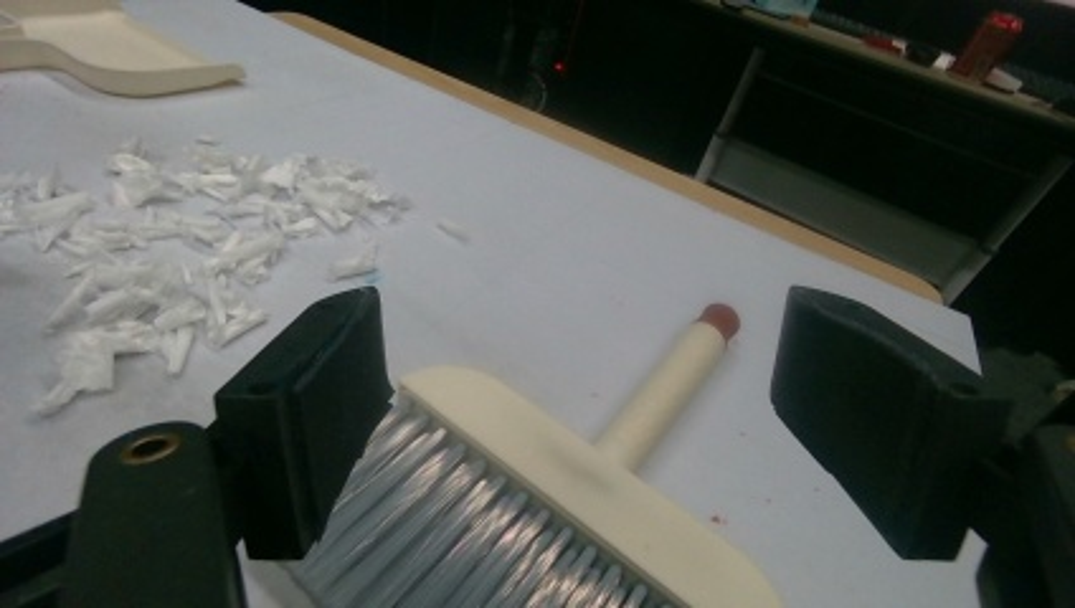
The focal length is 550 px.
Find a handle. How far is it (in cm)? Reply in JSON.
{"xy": [630, 439], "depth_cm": 23.4}
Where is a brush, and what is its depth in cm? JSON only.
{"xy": [495, 513], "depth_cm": 18.8}
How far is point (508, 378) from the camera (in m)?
0.258
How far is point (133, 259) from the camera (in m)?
0.262
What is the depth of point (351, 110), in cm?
45.4
